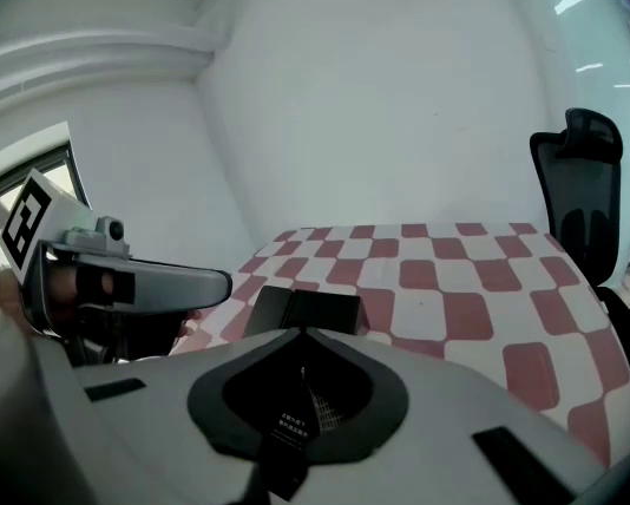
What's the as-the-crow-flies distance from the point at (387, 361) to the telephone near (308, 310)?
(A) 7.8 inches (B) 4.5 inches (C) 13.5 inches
B
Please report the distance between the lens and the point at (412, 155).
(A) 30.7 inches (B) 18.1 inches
A
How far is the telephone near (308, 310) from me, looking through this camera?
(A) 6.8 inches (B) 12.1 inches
A
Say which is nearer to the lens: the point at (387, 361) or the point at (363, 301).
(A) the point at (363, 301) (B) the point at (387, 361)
B
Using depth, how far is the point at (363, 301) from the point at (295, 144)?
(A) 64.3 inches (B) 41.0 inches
B
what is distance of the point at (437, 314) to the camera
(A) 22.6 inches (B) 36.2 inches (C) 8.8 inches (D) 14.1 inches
C
